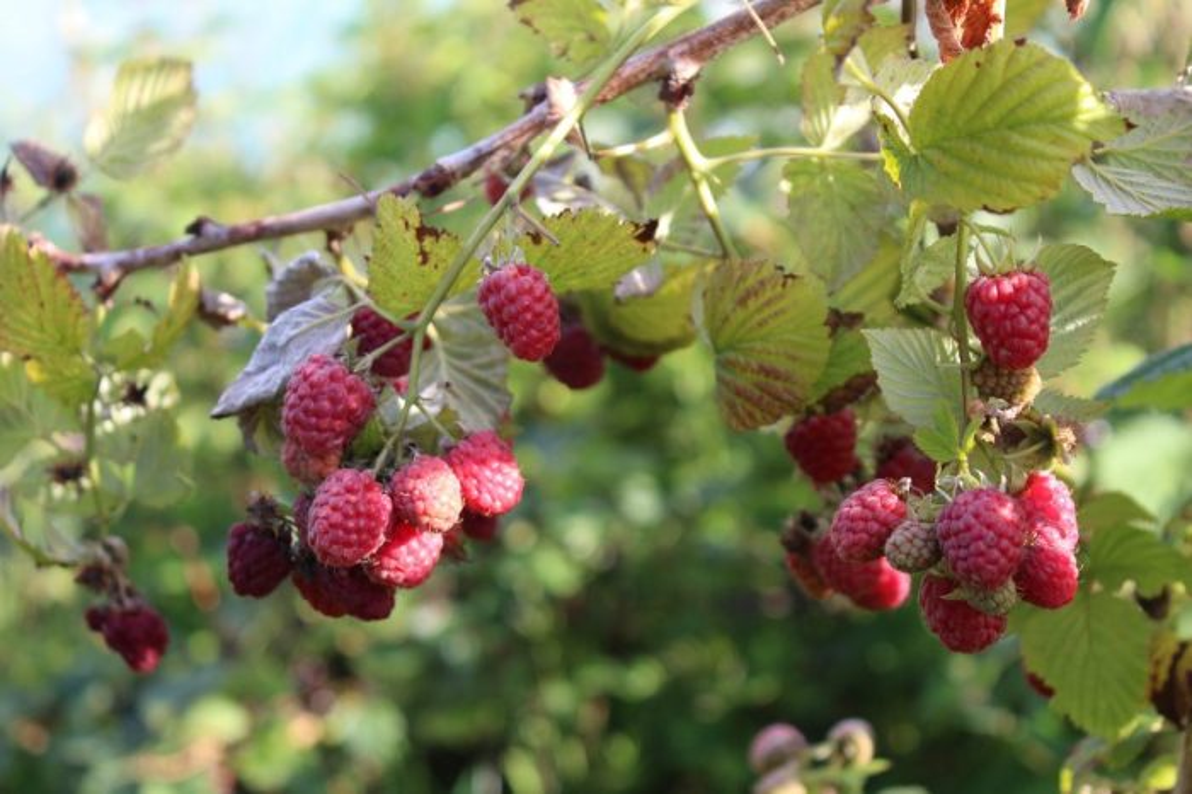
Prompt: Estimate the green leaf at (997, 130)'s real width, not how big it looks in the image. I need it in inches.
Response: 1.3

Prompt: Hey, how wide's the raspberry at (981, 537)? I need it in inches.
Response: 0.8

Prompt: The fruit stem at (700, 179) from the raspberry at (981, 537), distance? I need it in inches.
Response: 5.5

